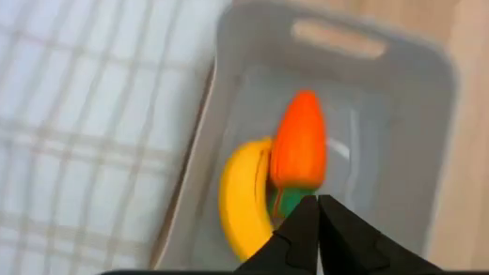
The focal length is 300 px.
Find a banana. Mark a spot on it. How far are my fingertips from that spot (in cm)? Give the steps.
Where the fingertips would meet: pixel (315, 206), depth ≈ 10.9 cm
Banana: pixel (242, 192), depth ≈ 19.0 cm
Ahead = object depth − fingertip depth = 19.0 − 10.9 = 8.1 cm
Right of the fingertips ≈ -3.8 cm
Down from the fingertips ≈ 0.5 cm
Distance = √(ahead² + right² + down²) = √(8.1² + (-3.8)² + 0.5²) = 9.0 cm
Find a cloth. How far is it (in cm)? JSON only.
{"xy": [100, 49], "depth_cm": 21.5}
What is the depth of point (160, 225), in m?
0.202
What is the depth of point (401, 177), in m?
0.227
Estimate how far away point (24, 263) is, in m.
0.195
